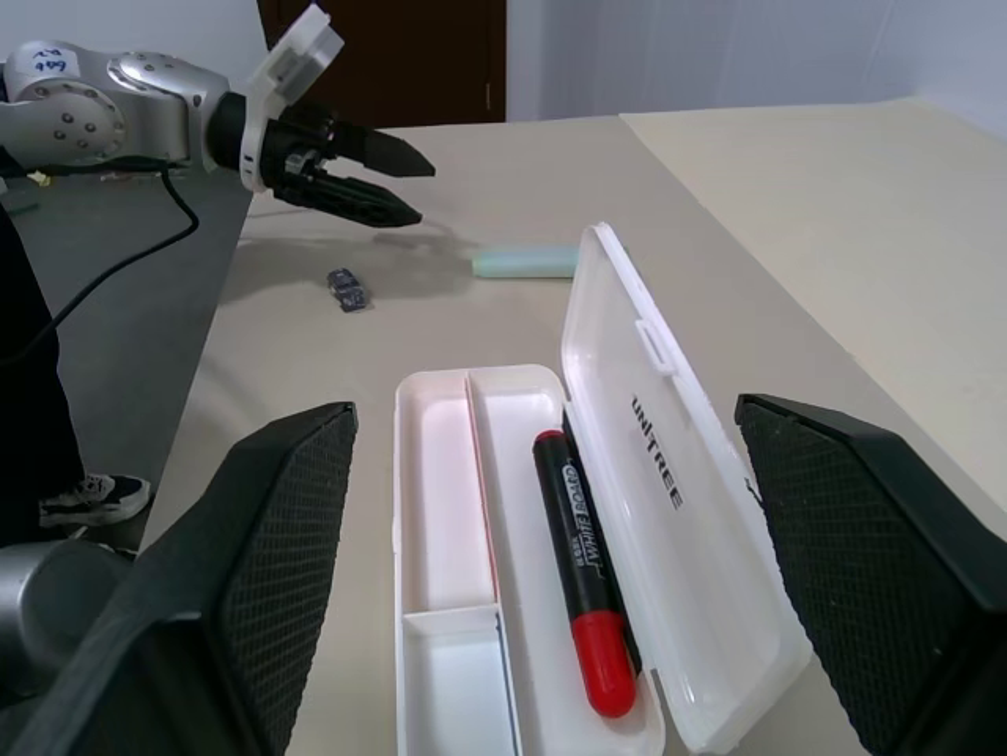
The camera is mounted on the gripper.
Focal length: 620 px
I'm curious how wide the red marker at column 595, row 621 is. It measures about 2 centimetres.
